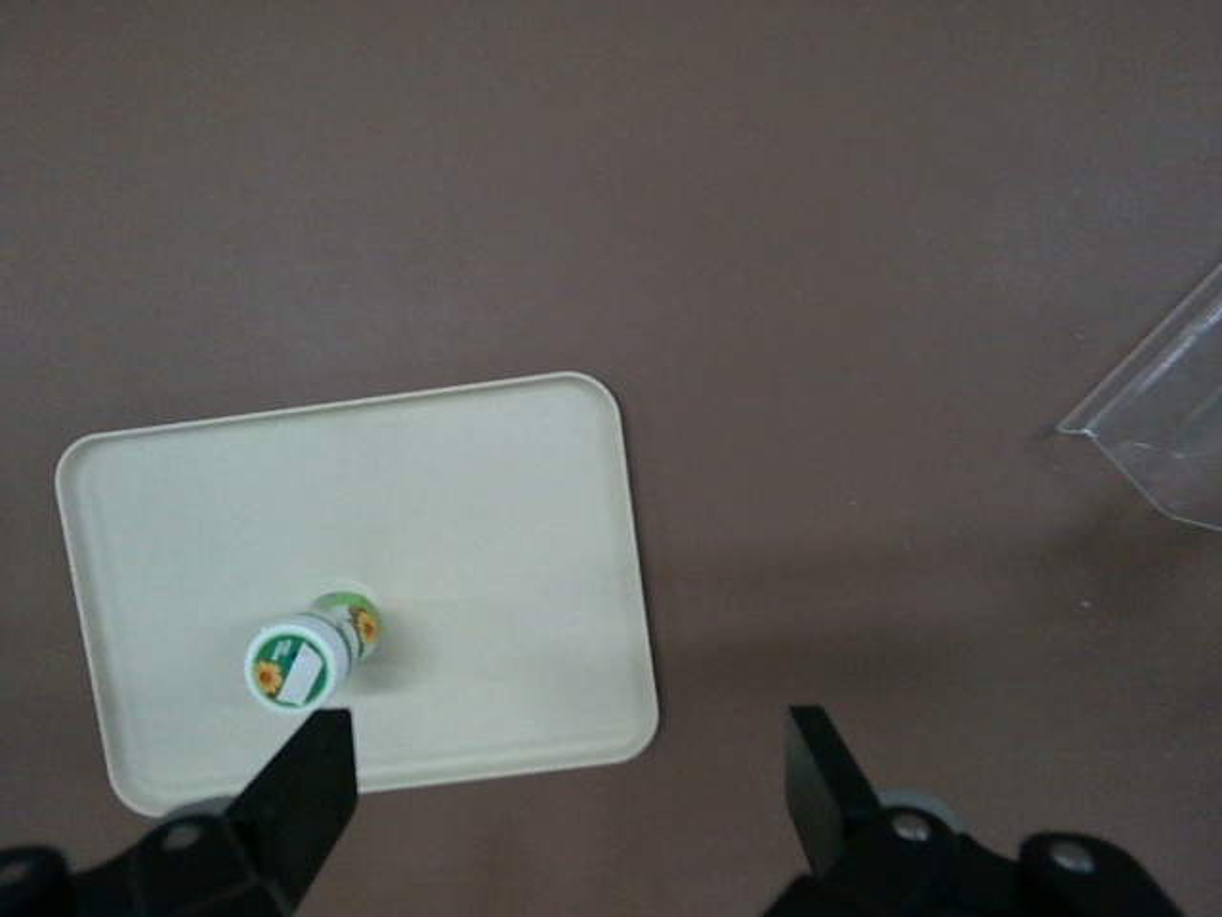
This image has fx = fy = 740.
Q: If the gripper fingers can only open to 5 inches, is the tray at pixel (476, 499) too wide to fit between them? Yes or no?
A: yes
Q: Down or up: in the picture, where is the gum bottle compared with the tray at pixel (476, 499)?
A: down
